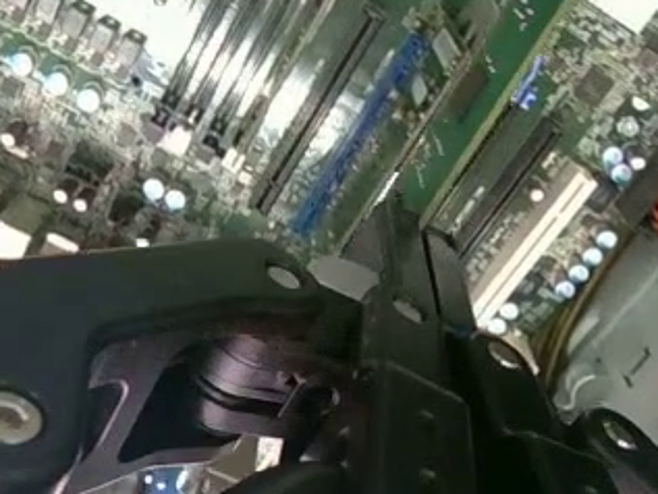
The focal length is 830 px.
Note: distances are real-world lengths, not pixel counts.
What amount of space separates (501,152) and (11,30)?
189mm

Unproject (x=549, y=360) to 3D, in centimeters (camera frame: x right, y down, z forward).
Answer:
(9.4, 4.9, 34.9)

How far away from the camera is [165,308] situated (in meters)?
0.096

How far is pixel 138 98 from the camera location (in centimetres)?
31.8

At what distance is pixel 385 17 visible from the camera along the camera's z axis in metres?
0.301

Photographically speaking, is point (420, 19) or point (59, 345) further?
point (420, 19)

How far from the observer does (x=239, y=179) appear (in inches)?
13.07

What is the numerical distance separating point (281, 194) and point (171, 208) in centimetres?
4.5

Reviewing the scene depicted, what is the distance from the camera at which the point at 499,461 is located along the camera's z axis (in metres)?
0.105

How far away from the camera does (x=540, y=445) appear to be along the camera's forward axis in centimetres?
10.0

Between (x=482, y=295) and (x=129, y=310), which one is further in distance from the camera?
(x=482, y=295)

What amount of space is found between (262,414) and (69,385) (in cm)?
3.8

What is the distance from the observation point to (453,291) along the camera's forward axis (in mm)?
145

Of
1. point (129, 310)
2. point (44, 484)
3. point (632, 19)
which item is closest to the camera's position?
point (44, 484)

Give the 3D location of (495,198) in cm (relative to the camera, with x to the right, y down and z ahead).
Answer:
(6.6, -1.9, 32.5)

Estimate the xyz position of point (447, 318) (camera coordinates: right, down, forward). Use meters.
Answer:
(0.020, 0.012, 0.135)

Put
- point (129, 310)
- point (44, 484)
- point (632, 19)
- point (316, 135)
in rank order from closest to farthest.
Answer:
point (44, 484) < point (129, 310) < point (632, 19) < point (316, 135)

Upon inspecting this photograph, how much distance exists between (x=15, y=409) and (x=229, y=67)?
0.252 metres

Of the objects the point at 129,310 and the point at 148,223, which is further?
the point at 148,223

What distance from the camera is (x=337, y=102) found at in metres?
0.316

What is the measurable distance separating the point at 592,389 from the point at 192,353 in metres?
0.241

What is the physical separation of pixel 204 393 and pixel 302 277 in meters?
0.022

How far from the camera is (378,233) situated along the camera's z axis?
6.36 inches
